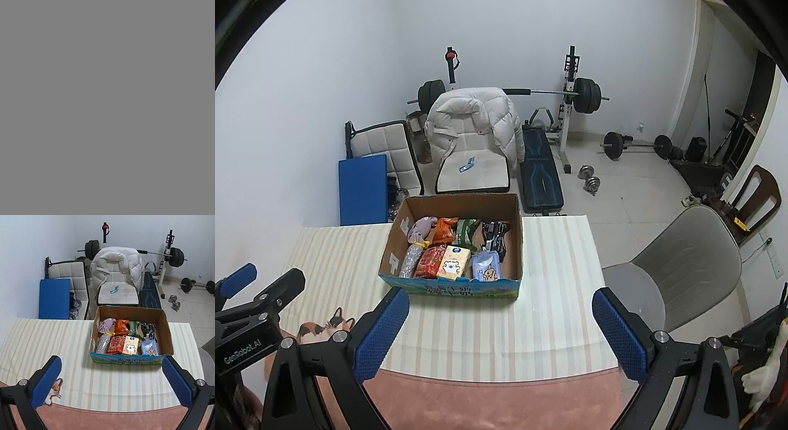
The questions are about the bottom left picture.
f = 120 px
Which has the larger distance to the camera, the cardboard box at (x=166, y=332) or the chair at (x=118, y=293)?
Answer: That's the chair.
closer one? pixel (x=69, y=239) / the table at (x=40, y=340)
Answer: It looks like the table at (x=40, y=340) is nearer.
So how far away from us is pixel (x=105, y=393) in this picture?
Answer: I'd say 43.4 centimeters.
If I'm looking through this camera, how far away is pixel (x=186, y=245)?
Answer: 150.9 centimeters, roughly.
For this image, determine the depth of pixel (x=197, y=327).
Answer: I'd estimate 143.6 centimeters.
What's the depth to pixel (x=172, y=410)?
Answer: 35.9 centimeters from the camera.
